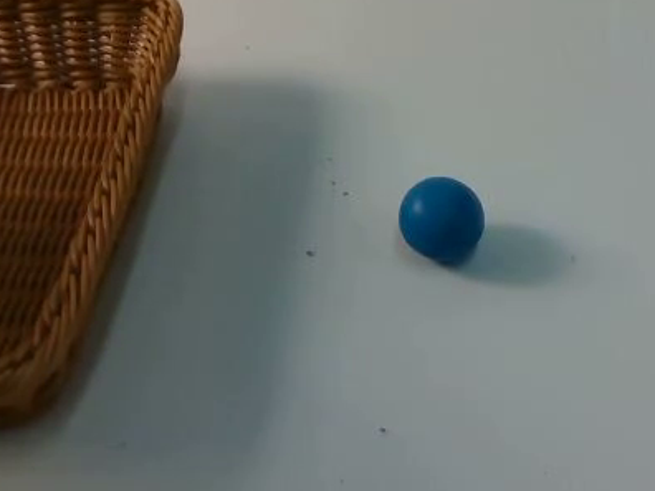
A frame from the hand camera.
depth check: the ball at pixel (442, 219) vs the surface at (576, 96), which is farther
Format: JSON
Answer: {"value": "surface at (576, 96)"}
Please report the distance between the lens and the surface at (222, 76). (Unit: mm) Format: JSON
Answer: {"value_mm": 635}
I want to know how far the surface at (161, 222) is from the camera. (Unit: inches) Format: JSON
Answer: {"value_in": 21.5}
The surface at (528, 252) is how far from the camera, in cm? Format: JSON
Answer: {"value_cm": 50.8}
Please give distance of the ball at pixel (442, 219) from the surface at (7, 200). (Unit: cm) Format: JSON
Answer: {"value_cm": 23.7}
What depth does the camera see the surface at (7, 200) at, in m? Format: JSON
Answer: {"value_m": 0.557}
